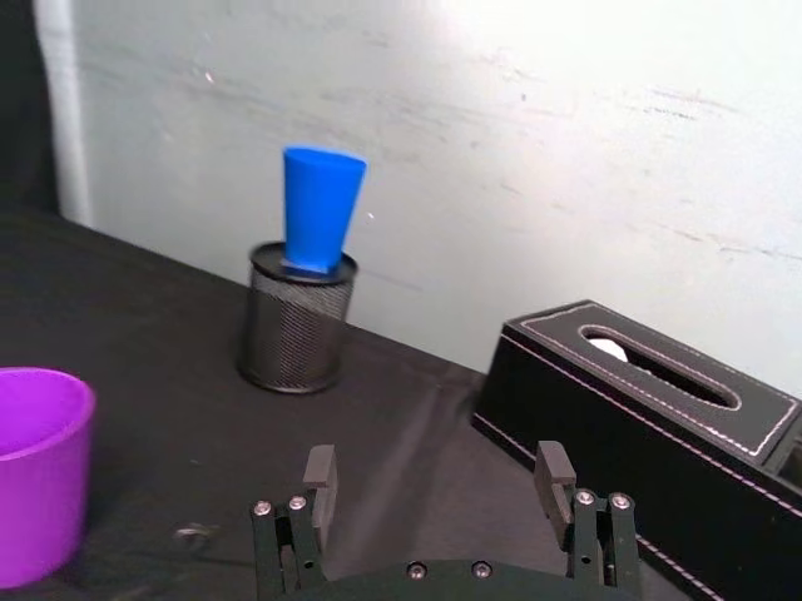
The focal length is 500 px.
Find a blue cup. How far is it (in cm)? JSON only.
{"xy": [321, 178], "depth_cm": 34.5}
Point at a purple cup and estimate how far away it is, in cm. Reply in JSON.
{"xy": [45, 403], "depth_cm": 23.3}
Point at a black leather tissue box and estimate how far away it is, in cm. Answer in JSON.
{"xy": [664, 426], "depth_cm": 28.3}
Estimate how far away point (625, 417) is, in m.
0.299
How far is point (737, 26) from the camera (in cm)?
51.5
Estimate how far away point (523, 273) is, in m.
0.687
